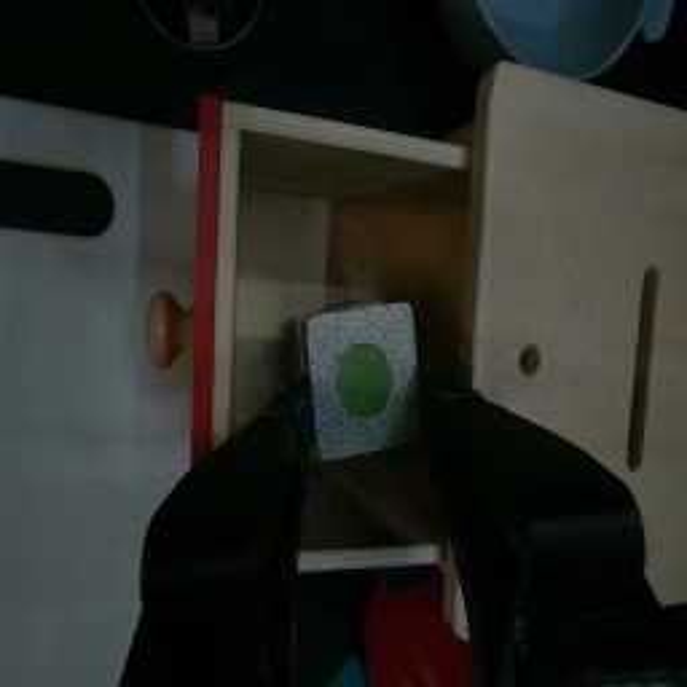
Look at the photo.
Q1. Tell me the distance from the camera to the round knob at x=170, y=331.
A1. 18.1 centimeters

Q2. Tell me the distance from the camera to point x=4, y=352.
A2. 19.9 centimeters

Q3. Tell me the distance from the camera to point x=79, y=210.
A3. 20.2 centimeters

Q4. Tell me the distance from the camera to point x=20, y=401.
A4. 20.2 centimeters

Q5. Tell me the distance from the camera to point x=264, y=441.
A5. 9.8 centimeters

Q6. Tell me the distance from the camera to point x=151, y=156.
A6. 21.0 centimeters

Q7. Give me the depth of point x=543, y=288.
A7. 13.4 centimeters

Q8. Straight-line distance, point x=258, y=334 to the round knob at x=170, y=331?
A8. 4.7 centimeters

